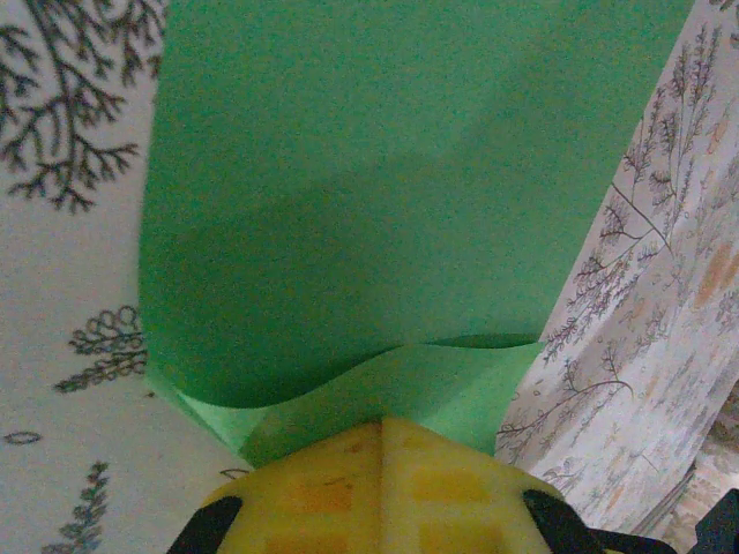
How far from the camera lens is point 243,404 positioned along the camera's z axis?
2.67 inches

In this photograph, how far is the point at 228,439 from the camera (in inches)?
2.68

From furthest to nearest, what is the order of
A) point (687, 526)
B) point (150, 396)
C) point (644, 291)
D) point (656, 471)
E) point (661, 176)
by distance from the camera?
point (687, 526)
point (656, 471)
point (644, 291)
point (661, 176)
point (150, 396)

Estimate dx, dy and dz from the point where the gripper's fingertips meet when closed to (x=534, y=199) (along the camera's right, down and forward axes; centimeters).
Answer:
(3.2, -5.1, 0.1)

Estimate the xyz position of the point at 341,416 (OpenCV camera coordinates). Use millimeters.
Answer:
(-6, 25, 82)

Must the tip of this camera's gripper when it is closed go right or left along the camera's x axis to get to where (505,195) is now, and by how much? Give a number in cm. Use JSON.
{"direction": "right", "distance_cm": 2.4}

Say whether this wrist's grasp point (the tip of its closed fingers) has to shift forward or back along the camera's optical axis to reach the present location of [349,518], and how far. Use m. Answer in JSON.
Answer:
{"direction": "back", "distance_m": 0.035}

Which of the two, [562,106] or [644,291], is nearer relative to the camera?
[562,106]

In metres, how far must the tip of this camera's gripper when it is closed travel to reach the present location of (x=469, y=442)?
0.04

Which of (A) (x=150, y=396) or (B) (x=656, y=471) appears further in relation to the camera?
(B) (x=656, y=471)

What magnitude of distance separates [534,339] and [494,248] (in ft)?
0.13

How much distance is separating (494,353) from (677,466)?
1.587ft

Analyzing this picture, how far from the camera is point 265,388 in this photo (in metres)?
0.07

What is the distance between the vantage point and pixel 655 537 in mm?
569

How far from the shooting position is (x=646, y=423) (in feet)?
0.88

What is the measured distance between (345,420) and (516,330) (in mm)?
51

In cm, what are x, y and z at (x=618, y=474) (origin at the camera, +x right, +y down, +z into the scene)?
(15.1, 12.2, 27.5)

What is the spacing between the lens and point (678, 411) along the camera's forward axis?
32.8 centimetres

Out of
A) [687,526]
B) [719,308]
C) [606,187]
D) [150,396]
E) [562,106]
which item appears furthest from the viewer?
[687,526]

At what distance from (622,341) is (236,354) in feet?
0.54

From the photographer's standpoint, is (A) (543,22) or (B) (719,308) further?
(B) (719,308)

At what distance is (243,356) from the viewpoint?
65mm

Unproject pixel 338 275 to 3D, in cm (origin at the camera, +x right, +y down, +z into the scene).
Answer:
(-0.5, 0.0, 7.0)

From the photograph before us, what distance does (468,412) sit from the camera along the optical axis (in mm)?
112

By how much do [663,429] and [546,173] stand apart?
0.31 metres

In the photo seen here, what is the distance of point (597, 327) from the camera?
0.503 ft

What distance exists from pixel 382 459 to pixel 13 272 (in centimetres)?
5.6
